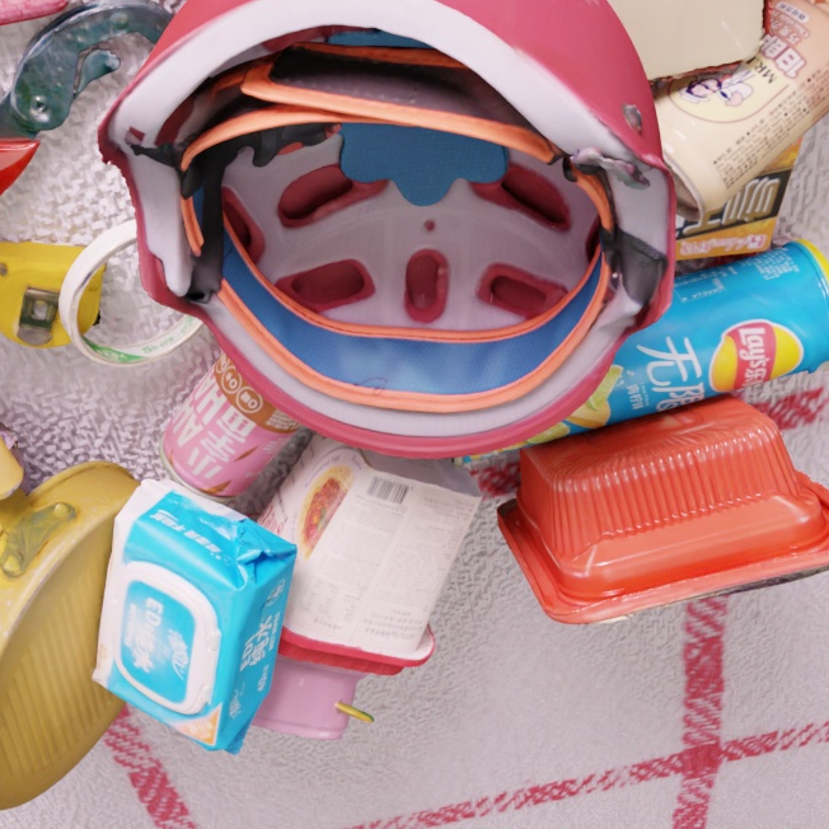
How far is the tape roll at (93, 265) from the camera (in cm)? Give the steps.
Edge pixels: (86, 246), (159, 359)
Actual size ~ 6.7 cm
Size in the image = sqrt((159 - 86)**2 + (359 - 246)**2) = 135 px
Focal length ~ 1170 px
Distance from the camera = focal length * actual size / size in the image = 1170 * 6.7 / 135 = 58.1 cm
